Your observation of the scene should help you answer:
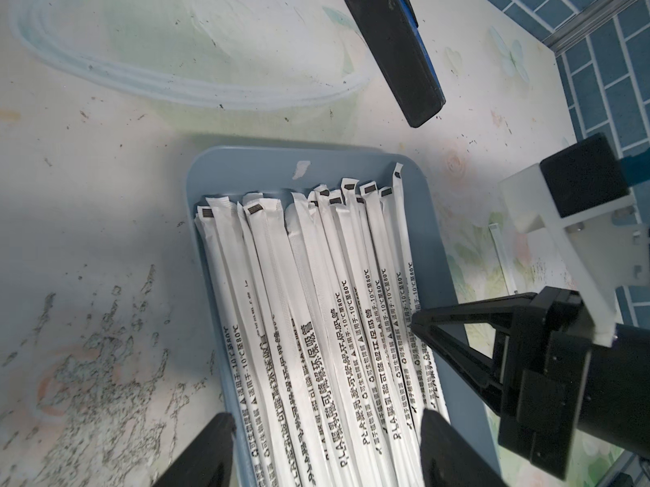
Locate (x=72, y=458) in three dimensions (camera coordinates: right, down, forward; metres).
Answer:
(-0.120, 0.095, 0.124)

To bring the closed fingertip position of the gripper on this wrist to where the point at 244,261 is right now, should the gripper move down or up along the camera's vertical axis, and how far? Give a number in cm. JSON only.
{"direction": "up", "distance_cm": 4.5}

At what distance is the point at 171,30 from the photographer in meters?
0.19

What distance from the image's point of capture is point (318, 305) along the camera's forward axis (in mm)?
188

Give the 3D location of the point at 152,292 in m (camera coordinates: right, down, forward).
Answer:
(-0.098, 0.026, 0.155)

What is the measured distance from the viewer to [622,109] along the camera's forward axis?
548 millimetres

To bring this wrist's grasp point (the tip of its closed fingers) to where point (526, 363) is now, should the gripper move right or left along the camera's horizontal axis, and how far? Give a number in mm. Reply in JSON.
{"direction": "right", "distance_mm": 106}

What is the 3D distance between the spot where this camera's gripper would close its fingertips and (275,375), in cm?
8.1

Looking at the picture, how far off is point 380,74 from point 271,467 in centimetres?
33.4

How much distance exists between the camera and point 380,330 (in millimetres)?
211

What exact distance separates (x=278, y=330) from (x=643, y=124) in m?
0.76

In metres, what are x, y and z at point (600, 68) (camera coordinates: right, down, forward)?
(0.562, -0.333, 0.580)

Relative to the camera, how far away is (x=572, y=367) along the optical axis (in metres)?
0.12

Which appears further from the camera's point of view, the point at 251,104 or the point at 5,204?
the point at 251,104

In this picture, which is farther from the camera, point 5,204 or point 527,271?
point 527,271

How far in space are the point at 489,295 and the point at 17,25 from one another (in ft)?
1.39

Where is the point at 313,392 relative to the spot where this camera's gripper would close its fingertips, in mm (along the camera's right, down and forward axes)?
(-8, 36, 82)

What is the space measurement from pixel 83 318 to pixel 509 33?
70.4 cm

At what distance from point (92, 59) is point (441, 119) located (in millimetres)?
331

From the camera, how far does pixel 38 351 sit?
0.13 meters

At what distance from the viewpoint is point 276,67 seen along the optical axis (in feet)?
0.76

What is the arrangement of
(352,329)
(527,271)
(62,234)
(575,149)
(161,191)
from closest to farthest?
(575,149), (62,234), (161,191), (352,329), (527,271)

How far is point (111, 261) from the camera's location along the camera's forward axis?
149 millimetres

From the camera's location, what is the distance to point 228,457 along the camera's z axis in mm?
84

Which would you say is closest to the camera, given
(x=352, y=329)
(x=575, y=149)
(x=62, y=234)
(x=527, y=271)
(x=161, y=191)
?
(x=575, y=149)

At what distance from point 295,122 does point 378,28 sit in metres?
0.14

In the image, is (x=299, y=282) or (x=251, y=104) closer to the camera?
(x=299, y=282)
